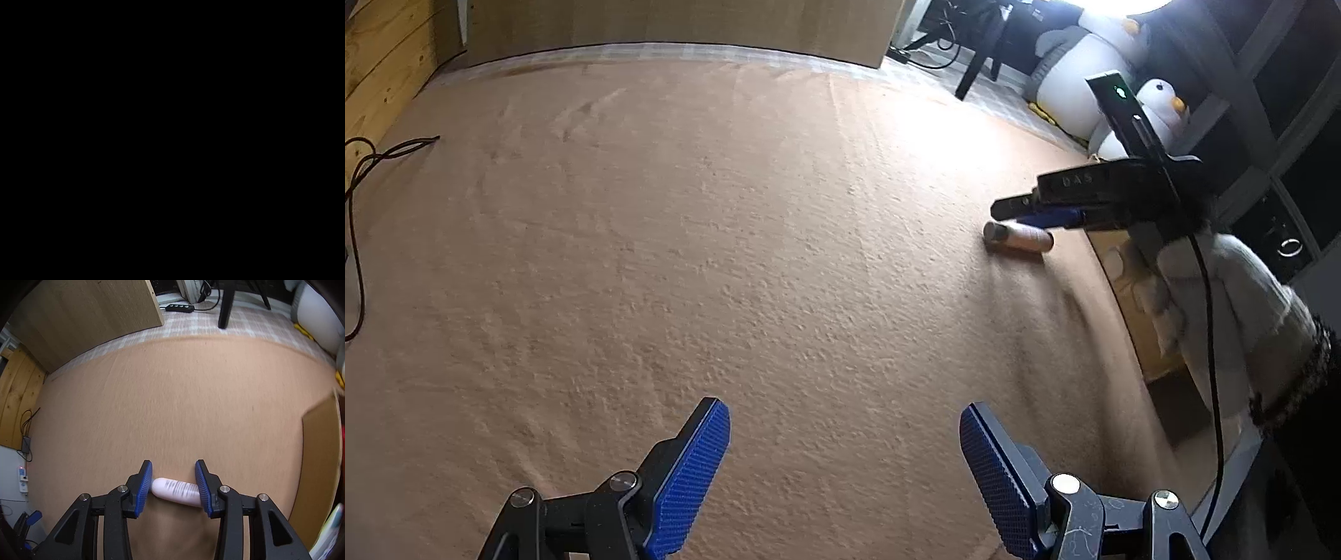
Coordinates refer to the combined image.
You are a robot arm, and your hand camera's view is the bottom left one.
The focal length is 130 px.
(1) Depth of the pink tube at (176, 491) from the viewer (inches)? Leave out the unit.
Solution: 4.2
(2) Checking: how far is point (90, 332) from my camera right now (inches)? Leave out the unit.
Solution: 8.3
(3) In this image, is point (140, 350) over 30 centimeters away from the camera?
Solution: no
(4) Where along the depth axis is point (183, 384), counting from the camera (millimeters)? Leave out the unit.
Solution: 152
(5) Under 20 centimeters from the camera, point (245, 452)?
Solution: yes
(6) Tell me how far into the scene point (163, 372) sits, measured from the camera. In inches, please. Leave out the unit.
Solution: 6.5
